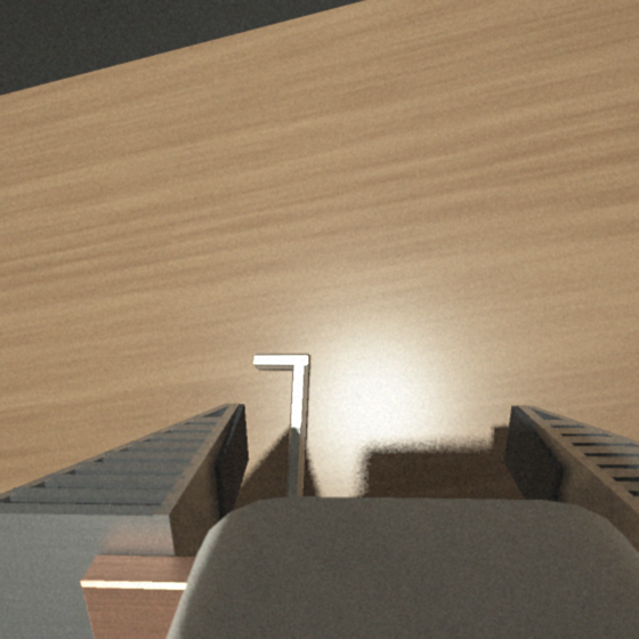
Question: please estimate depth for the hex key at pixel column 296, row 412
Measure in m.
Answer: I'd estimate 0.177m.

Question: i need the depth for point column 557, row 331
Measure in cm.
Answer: 17.3cm.

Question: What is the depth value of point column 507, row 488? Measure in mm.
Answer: About 162mm.

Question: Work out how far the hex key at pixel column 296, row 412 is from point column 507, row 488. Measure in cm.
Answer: Roughly 8.2cm in a straight line.

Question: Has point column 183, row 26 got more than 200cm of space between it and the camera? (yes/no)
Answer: no

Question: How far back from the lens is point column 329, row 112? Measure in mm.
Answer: I'd say 217mm.

